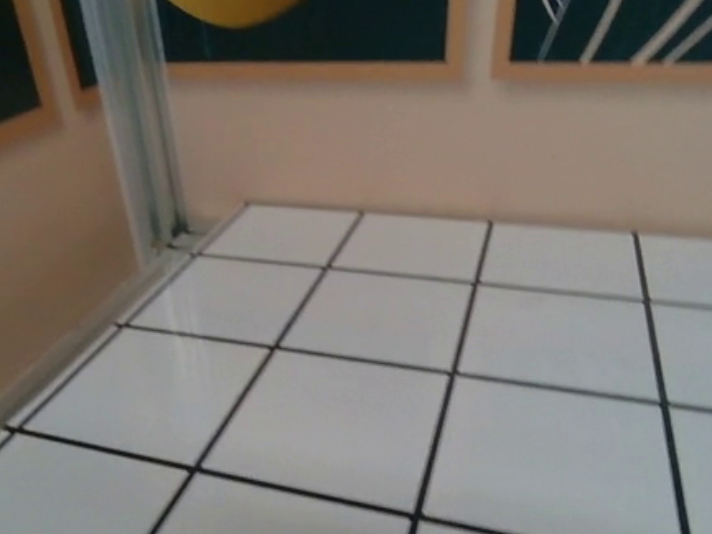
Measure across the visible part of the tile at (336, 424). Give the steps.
Real size ≈ 9.4 cm
Edge pixels: (241, 406), (429, 443)
Apparent size = √((429 - 241)² + (443 - 406)²) = 192 px
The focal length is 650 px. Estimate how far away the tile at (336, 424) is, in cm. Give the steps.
Depth = focal length · real size / apparent size = 650 · 9.4 / 192 = 31.8 cm
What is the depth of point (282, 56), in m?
0.48
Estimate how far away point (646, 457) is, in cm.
28.1
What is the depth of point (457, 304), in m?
0.40
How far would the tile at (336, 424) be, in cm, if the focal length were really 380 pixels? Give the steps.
Depth = focal length · real size / apparent size = 380 · 9.4 / 192 = 18.6 cm
